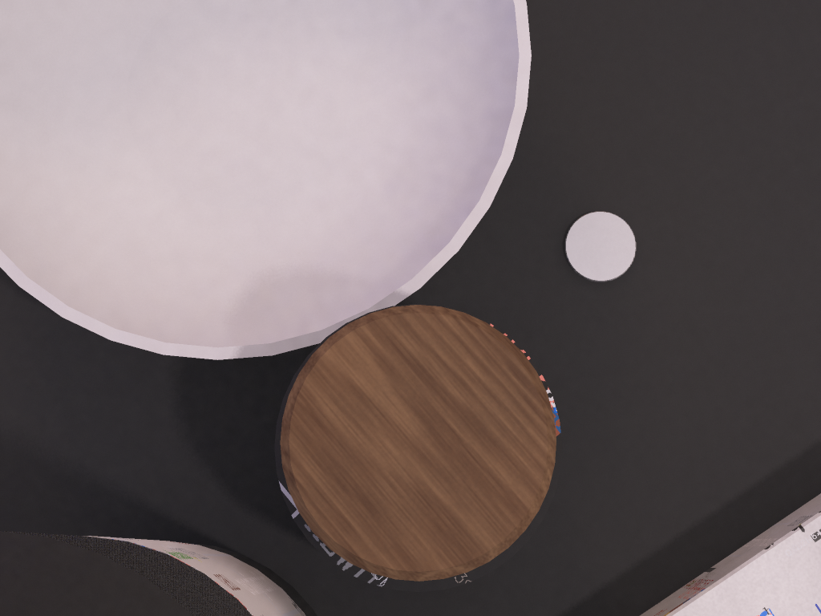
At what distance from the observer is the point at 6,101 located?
1.632 feet

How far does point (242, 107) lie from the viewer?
1.691 feet

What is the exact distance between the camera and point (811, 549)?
0.463 m

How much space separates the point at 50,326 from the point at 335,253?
7.9 cm

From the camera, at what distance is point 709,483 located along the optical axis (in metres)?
0.506

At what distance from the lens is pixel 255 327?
479 mm

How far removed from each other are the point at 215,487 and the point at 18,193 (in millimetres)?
92

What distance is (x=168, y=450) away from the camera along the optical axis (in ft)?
1.666

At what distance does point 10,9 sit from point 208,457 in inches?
5.02

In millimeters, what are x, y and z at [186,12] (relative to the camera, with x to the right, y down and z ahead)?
(-60, -80, 519)

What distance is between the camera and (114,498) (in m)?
0.506

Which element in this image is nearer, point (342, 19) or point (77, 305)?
point (77, 305)

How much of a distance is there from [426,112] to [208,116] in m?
0.059

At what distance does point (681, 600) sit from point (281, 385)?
0.390ft

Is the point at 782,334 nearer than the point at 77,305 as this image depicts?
No

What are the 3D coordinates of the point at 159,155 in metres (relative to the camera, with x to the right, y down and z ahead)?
(-0.067, -0.041, 0.514)

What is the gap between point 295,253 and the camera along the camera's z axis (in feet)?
1.657

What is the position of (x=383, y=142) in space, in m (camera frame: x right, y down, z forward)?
(-0.007, -0.044, 0.513)

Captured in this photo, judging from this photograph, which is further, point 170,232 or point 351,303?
point 170,232

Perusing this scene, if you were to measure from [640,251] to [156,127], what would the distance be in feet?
0.438

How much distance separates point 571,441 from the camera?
50.8 cm
